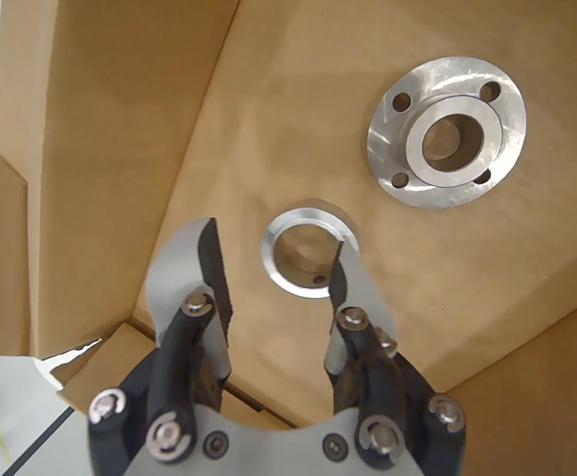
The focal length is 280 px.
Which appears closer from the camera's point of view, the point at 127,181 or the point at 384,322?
the point at 384,322

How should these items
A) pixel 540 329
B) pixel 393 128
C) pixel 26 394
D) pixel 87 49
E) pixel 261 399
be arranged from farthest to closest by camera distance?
pixel 26 394
pixel 261 399
pixel 540 329
pixel 393 128
pixel 87 49

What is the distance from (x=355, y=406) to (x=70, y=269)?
0.513 ft

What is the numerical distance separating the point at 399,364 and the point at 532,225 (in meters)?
0.089

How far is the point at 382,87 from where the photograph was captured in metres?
0.114

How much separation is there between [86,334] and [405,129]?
0.766ft

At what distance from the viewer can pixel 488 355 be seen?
14.6cm

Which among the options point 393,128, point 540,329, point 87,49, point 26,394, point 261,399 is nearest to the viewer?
point 87,49

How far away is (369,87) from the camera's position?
0.380ft

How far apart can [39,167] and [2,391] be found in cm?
347.5

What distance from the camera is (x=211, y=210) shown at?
0.525ft

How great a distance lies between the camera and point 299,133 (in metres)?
0.130

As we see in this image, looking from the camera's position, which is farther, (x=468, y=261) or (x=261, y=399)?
(x=261, y=399)

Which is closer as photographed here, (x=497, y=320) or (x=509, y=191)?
(x=509, y=191)

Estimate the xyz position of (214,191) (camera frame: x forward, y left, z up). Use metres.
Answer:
(0.155, 0.041, 0.026)

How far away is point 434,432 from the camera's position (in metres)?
0.065

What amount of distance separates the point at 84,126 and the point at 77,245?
0.065m

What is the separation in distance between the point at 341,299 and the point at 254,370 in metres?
0.132

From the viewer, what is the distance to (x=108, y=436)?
0.193 ft

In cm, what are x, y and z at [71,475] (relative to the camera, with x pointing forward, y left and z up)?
(43.4, 38.9, -42.5)

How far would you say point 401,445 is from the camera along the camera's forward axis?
2.20 inches

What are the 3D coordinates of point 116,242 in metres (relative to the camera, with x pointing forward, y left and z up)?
(0.155, 0.099, -0.002)

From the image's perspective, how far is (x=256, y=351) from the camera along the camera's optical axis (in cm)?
19.2
